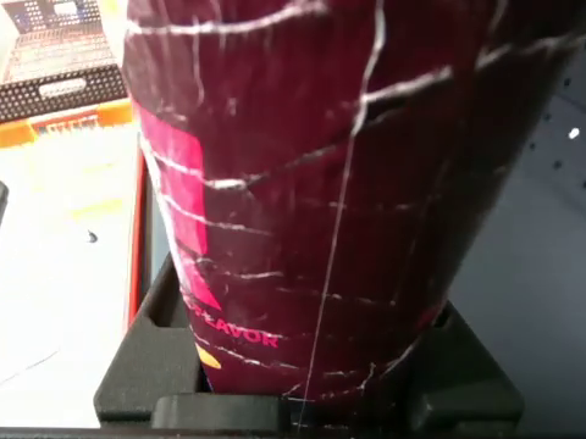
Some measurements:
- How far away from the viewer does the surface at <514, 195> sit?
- ~0.338 m
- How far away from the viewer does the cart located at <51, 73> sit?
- ~0.648 m
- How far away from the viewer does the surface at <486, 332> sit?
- ~0.240 m
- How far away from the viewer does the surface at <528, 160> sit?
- ~0.332 m
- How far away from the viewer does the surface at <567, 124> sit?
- ~0.298 m
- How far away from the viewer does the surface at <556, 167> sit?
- ~0.311 m
